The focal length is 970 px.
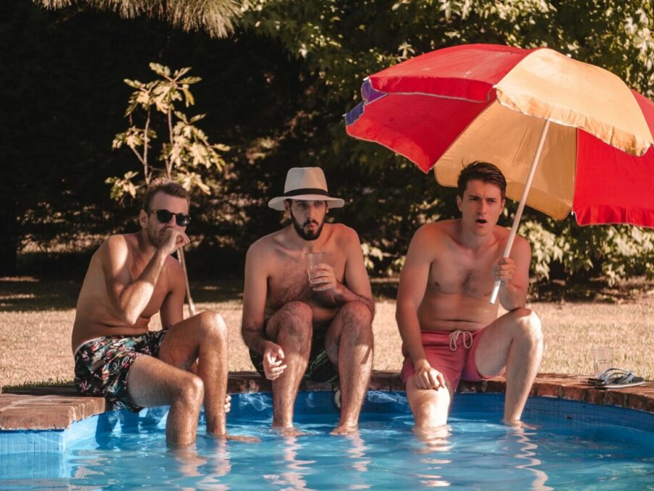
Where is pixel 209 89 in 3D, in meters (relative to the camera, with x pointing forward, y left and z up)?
(17.12, 2.08, 2.76)

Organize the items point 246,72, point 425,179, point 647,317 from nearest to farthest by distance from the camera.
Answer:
1. point 647,317
2. point 425,179
3. point 246,72

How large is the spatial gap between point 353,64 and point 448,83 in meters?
8.62

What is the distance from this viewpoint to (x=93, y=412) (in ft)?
16.7

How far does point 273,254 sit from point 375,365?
2.66m

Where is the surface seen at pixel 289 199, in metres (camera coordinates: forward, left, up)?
(5.69, 0.22, 0.27)

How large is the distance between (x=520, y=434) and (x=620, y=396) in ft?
2.11

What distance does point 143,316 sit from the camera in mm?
5383

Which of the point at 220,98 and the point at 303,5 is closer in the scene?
the point at 303,5

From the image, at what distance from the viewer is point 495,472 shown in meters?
4.63

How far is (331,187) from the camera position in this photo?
665 inches

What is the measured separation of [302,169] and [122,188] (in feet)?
24.3

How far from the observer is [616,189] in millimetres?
5591

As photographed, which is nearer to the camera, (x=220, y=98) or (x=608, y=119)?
(x=608, y=119)

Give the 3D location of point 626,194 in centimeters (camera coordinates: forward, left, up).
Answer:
(554, -172, 29)

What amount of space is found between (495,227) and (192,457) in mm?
2336

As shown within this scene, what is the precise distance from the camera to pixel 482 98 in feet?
14.2

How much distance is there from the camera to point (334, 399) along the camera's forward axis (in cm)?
607

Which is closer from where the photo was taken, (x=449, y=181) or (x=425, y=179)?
(x=449, y=181)

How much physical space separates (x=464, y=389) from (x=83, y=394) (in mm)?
2309

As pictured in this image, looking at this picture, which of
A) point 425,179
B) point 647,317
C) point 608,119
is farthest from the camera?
point 425,179

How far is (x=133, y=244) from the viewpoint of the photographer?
520 centimetres

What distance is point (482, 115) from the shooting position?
19.6 ft
